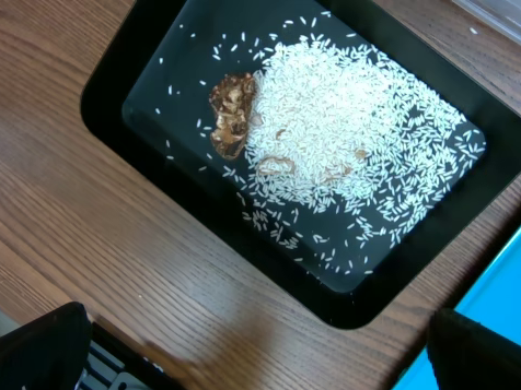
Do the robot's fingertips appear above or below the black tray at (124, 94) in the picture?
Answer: below
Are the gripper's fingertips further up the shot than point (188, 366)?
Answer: yes
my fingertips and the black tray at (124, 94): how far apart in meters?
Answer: roughly 0.254 meters
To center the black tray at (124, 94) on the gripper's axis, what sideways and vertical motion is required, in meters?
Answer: left: 0.112 meters, up: 0.021 meters
